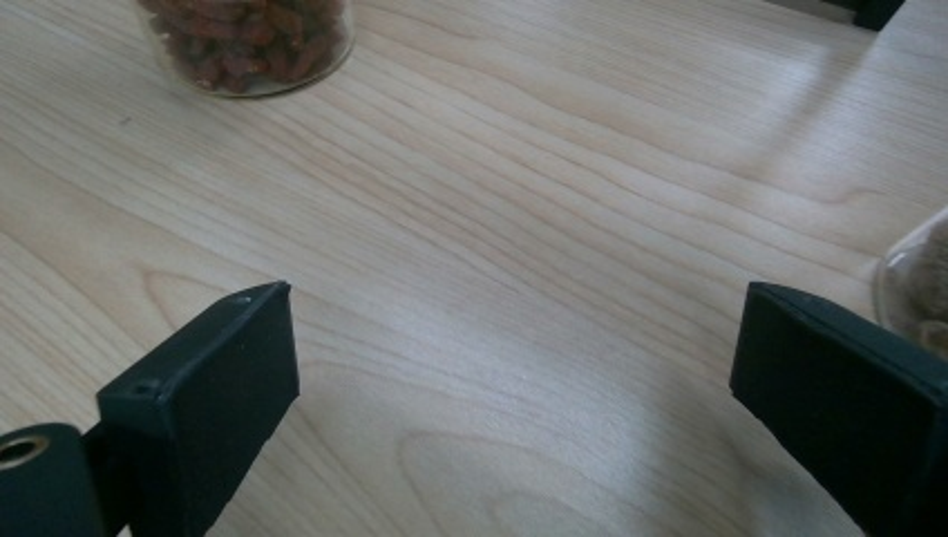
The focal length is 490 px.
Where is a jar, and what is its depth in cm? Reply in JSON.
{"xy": [244, 48], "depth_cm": 13.9}
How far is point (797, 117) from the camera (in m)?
0.158
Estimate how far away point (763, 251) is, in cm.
12.9
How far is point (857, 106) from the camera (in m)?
0.162
